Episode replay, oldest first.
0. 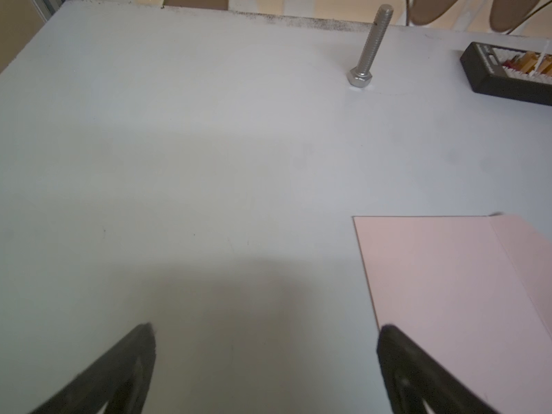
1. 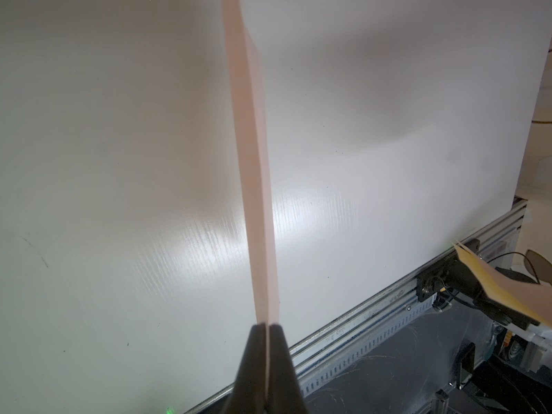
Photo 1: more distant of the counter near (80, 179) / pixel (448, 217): pixel (448, 217)
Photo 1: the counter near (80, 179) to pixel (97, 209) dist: 3 cm
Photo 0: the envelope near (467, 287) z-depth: 16 cm
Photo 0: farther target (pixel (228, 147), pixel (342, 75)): pixel (342, 75)
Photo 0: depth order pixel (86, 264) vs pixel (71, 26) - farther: pixel (71, 26)
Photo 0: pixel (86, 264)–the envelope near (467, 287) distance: 25 cm
